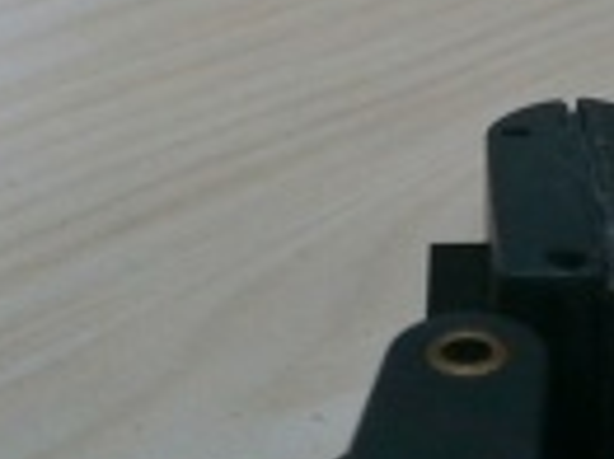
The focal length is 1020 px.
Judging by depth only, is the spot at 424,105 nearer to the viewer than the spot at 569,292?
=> Nope
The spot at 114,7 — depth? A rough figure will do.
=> 0.27 meters
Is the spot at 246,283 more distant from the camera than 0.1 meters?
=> Yep
